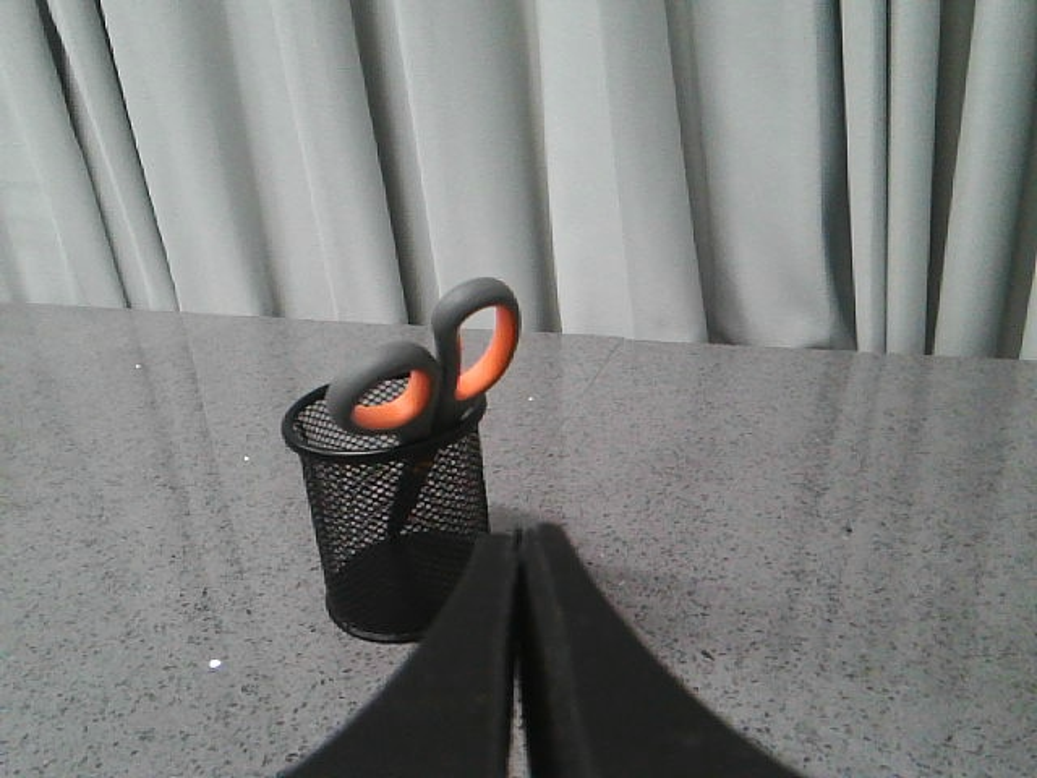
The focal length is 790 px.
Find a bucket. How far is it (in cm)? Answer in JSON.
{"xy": [396, 516], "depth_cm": 32.8}
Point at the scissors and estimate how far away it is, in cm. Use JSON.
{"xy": [436, 360], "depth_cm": 28.8}
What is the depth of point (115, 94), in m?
0.78
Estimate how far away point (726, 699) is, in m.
0.31
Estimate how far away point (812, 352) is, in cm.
61.4
